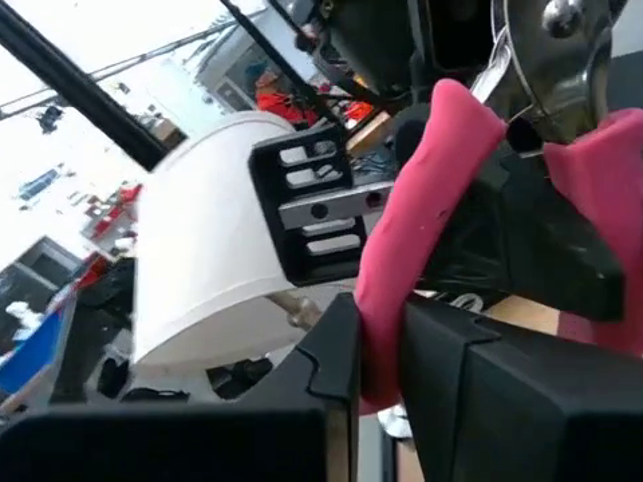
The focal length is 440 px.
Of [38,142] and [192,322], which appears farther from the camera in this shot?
[38,142]

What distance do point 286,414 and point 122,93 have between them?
4620 millimetres

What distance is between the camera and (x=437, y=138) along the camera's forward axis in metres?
0.086

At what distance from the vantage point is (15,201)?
3.790 meters

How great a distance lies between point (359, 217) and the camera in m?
0.161

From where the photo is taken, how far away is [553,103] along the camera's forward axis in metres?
0.094

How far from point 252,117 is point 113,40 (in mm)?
4403

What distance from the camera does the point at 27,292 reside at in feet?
12.392

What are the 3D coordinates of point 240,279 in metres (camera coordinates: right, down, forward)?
(-0.065, 0.031, 0.354)

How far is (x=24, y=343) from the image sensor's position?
122.14 inches

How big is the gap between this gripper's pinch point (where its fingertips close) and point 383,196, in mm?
59

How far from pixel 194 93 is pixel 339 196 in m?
4.562

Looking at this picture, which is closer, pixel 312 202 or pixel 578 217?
pixel 578 217

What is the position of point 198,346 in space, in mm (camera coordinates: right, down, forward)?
(-144, 124, 520)

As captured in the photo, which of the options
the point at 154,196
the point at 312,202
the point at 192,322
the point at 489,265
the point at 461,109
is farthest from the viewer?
the point at 154,196

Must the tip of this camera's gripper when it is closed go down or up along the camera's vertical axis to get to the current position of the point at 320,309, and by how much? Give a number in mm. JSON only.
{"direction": "down", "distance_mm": 64}

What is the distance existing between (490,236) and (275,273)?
0.238 m

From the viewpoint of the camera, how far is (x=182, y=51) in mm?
4277

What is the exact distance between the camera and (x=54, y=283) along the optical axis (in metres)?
3.865

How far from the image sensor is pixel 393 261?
0.293ft

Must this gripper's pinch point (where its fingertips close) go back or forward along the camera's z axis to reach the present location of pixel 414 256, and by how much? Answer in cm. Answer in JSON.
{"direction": "back", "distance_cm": 2.1}

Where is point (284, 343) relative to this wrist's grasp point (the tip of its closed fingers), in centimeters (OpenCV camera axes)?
(-6.2, 11.5, 45.9)

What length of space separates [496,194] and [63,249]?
14.613 feet

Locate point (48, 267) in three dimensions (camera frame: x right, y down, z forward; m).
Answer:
(-2.381, 0.228, 3.884)

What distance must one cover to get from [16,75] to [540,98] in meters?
4.183

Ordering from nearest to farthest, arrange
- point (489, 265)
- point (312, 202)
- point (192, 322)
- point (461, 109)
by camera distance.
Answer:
point (461, 109), point (489, 265), point (312, 202), point (192, 322)

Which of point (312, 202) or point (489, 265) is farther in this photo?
point (312, 202)
